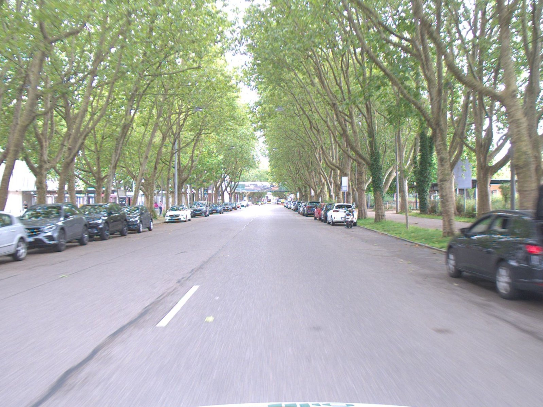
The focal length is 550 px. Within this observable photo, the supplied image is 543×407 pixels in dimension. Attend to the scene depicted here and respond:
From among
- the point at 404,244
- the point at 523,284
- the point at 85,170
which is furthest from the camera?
the point at 85,170

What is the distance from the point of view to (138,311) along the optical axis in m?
7.67

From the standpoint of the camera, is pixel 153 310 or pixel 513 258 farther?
pixel 513 258

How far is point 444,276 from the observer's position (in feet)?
37.7

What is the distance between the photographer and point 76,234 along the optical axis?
20.5 meters

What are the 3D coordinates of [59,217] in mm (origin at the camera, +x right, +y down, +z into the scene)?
(-7479, 487, 19475)

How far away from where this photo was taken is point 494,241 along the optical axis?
32.0 feet

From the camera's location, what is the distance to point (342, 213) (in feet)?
119

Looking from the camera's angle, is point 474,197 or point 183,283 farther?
point 474,197

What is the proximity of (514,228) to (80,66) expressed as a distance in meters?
18.2

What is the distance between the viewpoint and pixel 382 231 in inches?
1121

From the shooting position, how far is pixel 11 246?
1537 cm

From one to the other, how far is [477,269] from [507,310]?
254 cm

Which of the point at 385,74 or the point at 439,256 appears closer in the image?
the point at 439,256

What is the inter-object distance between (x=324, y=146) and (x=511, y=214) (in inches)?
2028

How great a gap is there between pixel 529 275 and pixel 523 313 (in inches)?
33.9

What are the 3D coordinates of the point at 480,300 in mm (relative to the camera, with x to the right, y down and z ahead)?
(3343, 1483, 8704)

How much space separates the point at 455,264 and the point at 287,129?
203 feet

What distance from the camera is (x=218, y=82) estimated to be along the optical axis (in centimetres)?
4387

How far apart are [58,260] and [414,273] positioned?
972 centimetres

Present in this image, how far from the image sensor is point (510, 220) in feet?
30.6

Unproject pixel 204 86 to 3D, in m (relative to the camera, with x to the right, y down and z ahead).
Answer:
(-6.19, -10.26, 50.33)

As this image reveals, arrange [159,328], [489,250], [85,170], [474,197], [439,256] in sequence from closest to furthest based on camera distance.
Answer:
[159,328] < [489,250] < [439,256] < [474,197] < [85,170]
